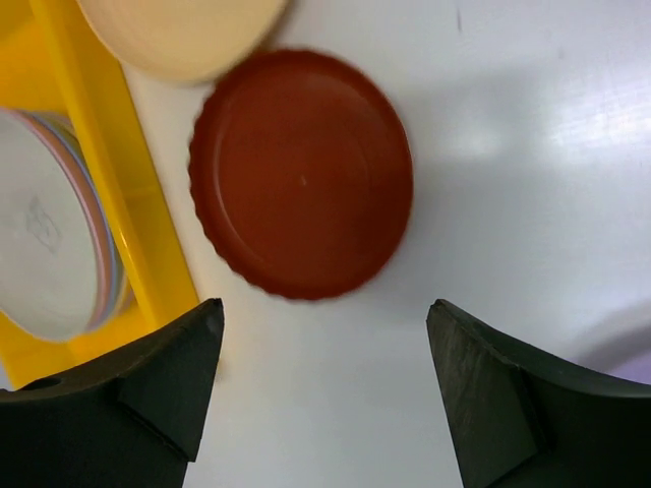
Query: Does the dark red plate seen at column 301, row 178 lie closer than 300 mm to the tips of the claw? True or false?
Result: True
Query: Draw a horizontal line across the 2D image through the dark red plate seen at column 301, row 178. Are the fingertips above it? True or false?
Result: False
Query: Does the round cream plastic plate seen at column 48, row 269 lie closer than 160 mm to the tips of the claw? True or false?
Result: False
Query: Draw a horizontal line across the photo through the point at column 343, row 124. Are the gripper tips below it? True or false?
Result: True
